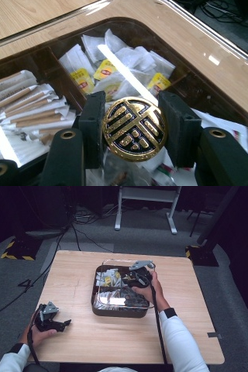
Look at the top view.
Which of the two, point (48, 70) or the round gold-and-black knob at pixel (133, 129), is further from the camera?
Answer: Point (48, 70).
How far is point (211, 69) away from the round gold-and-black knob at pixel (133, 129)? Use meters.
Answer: 0.268 meters.
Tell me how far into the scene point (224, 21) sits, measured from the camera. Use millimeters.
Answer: 1563 millimeters.
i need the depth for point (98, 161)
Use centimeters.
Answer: 7.4 centimeters.
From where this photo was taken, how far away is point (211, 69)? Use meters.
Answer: 0.304 meters.
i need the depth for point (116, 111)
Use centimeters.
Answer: 9.2 centimeters.
